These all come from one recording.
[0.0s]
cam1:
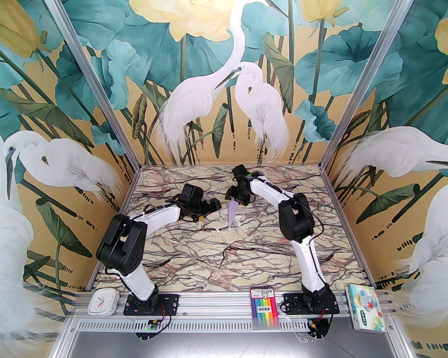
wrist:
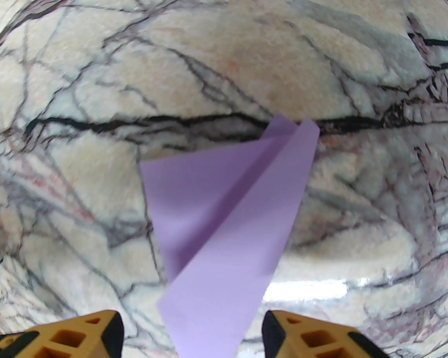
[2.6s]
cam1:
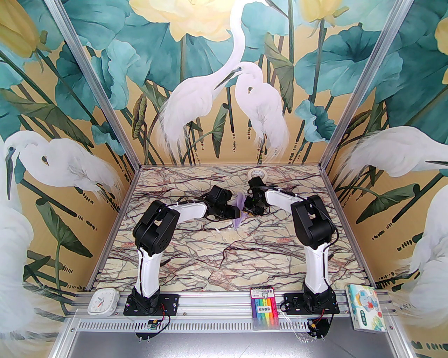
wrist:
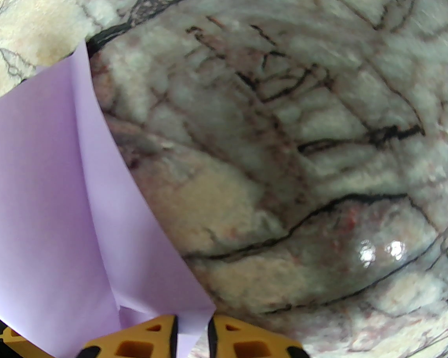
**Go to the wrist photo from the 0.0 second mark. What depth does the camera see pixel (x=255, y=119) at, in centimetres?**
10.9

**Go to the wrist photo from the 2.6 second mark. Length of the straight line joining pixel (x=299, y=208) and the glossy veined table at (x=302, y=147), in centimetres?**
1.7

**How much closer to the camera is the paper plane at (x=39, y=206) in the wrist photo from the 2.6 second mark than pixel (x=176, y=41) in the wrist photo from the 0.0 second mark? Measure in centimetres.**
4.1

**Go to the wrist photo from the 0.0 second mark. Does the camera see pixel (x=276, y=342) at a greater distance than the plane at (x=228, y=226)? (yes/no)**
No

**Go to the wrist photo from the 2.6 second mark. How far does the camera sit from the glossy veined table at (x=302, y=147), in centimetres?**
6.6

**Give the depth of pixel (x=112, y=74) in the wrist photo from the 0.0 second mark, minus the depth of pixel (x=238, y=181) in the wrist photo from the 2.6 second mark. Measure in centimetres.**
4.8

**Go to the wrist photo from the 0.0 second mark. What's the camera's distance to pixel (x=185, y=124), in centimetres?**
11.7

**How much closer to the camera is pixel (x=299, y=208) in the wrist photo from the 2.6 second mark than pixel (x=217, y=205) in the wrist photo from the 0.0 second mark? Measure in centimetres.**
4.9

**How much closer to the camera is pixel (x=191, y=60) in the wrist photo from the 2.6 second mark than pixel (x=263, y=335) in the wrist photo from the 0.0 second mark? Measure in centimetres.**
2.3

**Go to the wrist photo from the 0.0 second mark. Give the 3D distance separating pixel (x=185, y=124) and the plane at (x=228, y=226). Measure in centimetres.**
5.0

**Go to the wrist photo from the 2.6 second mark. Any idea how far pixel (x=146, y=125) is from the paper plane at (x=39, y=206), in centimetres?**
4.4

